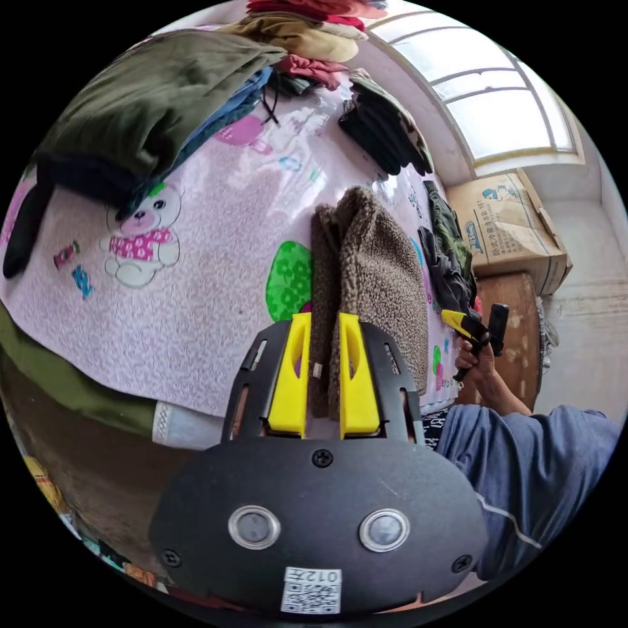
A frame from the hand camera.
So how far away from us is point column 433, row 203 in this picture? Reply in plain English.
Along the camera's viewing axis, point column 433, row 203 is 0.733 m out.
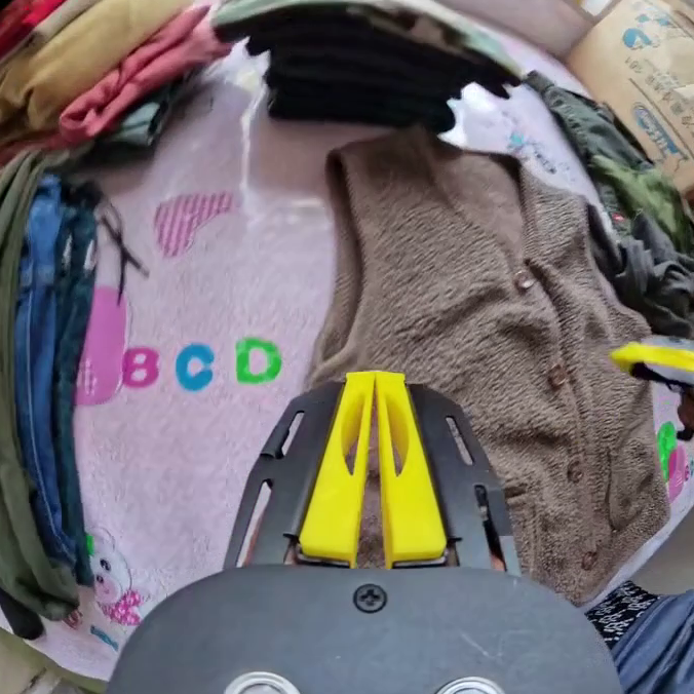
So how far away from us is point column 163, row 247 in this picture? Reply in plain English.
Along the camera's viewing axis, point column 163, row 247 is 0.252 m out.
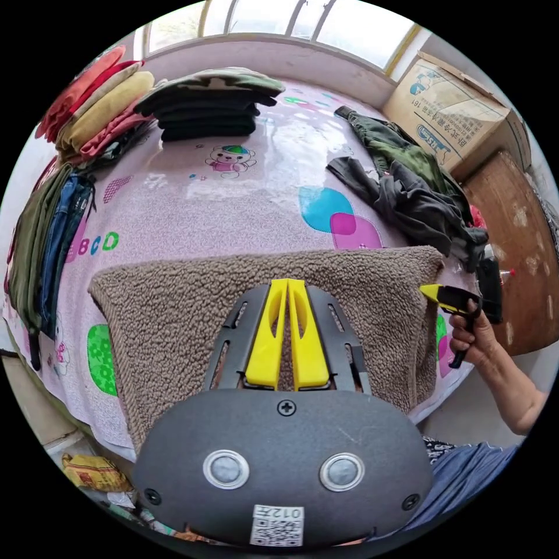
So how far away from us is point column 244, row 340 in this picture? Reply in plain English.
Along the camera's viewing axis, point column 244, row 340 is 0.077 m out.
